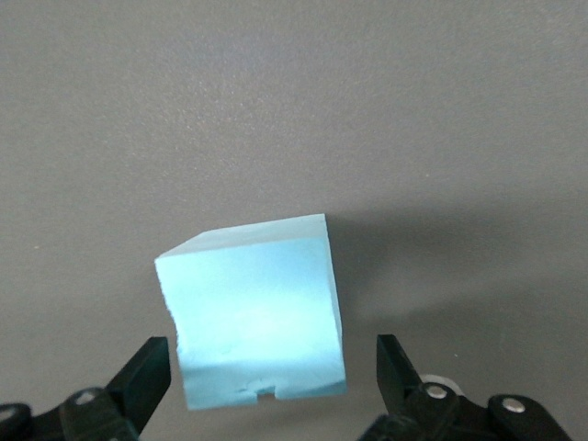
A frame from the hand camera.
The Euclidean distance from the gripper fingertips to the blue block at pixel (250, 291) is 6.1 centimetres.
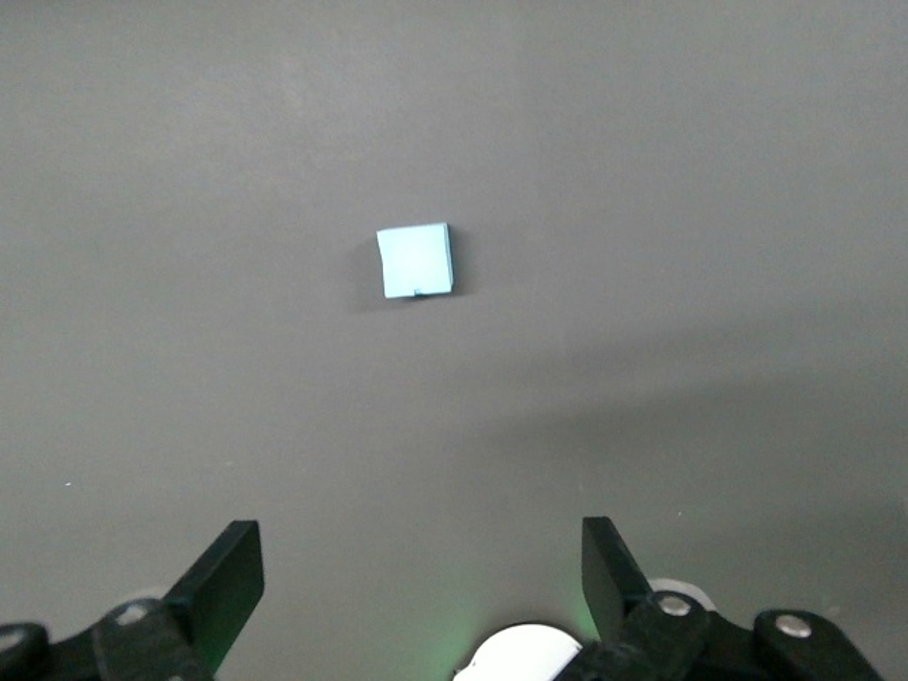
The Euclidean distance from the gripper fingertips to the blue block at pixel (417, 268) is 35.9 centimetres.
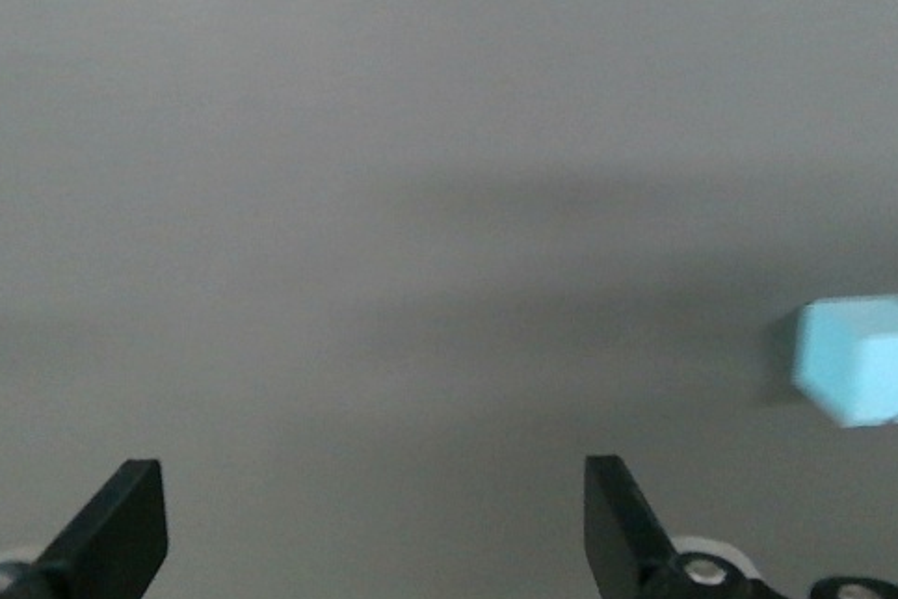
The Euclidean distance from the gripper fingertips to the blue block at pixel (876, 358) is 39.0 centimetres.
